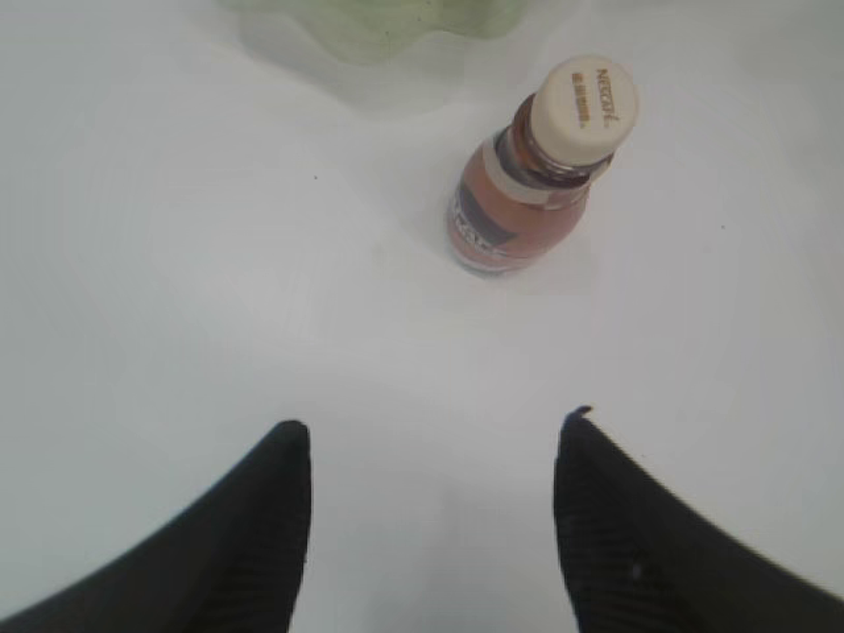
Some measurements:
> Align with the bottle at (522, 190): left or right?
right
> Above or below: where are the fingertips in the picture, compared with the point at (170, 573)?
above
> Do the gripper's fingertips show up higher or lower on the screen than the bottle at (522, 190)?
lower
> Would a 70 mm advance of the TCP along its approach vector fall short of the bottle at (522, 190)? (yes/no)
yes
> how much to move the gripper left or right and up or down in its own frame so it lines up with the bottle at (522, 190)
right: 35 mm / up: 21 mm
